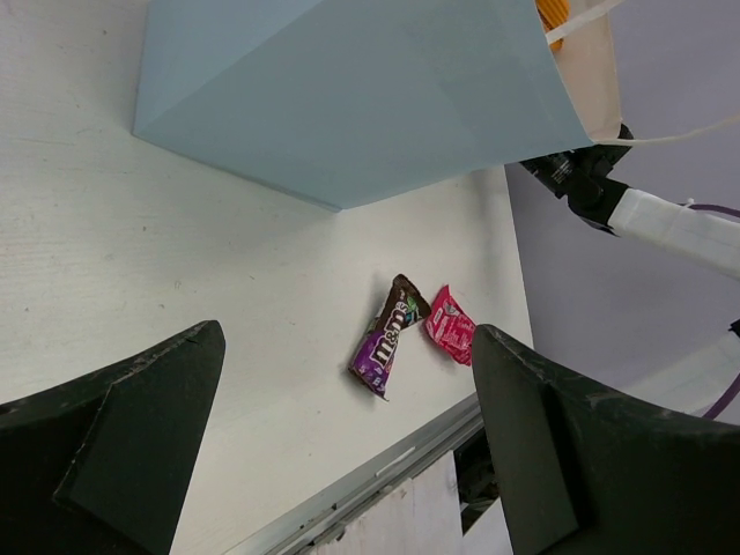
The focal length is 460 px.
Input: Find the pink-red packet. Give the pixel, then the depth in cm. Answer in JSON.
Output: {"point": [450, 326], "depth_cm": 58.6}
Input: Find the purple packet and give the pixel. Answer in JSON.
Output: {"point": [391, 335]}
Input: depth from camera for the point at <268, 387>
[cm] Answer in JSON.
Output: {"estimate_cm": 38.3}
